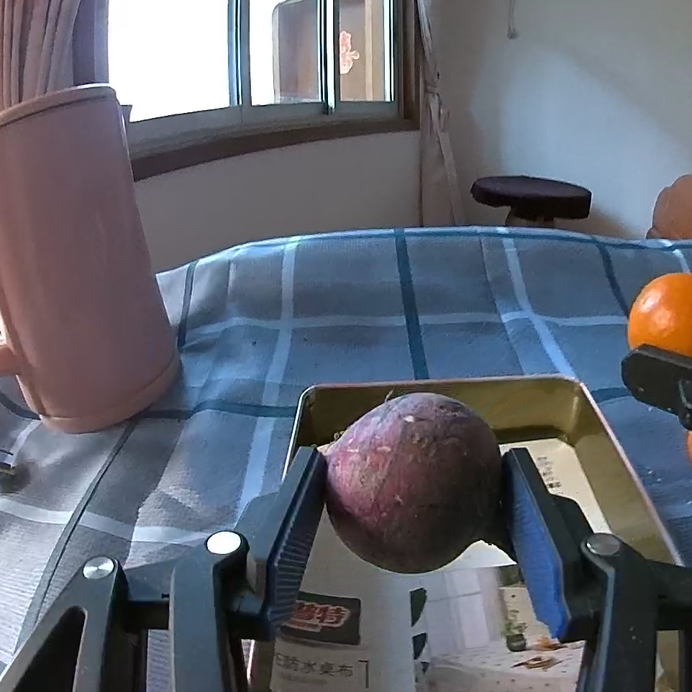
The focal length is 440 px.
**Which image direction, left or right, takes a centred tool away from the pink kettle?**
Right

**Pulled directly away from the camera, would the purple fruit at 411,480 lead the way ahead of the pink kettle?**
No

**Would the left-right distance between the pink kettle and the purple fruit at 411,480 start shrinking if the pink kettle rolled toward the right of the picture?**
Yes

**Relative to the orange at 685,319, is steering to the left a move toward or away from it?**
Away from

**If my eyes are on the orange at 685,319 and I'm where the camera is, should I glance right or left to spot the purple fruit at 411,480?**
Left

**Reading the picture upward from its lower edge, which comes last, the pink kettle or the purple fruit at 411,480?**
The pink kettle

